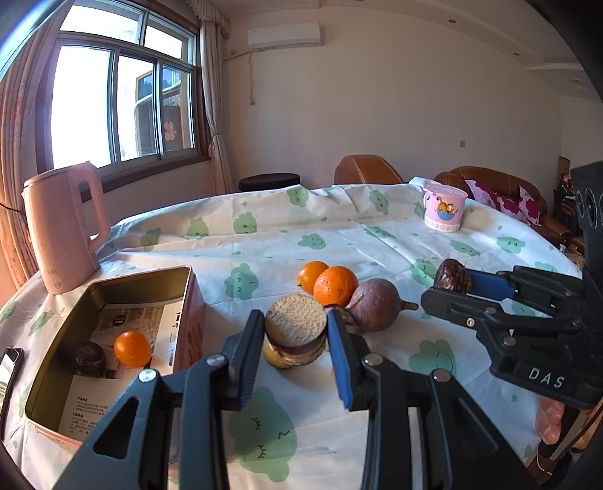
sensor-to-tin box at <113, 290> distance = 21.5 centimeters
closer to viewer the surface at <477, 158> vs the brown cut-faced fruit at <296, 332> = the brown cut-faced fruit at <296, 332>
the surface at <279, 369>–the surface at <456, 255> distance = 32.9 centimeters
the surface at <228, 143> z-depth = 226.6 centimeters
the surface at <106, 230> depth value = 31.6 centimeters
